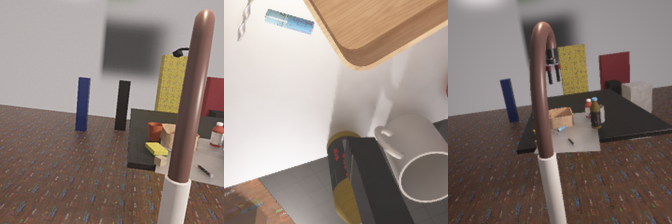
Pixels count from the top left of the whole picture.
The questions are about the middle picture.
the battery at (289, 21) depth (from camera)	43.0cm
the spot at pixel (242, 96) camera distance	49.0cm
distance from camera to the bottle at (344, 187)	42.5cm
